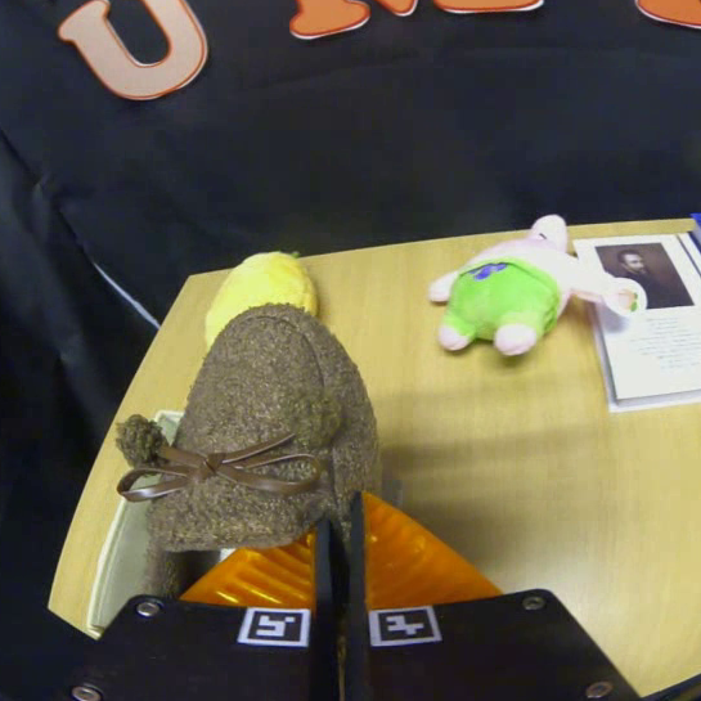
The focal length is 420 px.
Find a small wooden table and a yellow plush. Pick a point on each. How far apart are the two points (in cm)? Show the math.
Small wooden table: at (665, 509), depth ≈ 25.1 cm
Yellow plush: at (264, 286), depth ≈ 50.7 cm
Difference across the image ≈ 44.9 cm
Depth difference = 50.7 − 25.1 = 25.6 cm
Distance = √(difference across the image² + depth difference²) = √(44.9² + 25.6²) = 51.7 cm
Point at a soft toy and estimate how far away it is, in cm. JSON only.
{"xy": [517, 300], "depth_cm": 37.1}
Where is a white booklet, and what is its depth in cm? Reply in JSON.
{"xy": [665, 338], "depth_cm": 34.5}
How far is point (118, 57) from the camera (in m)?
0.503
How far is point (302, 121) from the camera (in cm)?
57.7
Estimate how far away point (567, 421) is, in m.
0.363
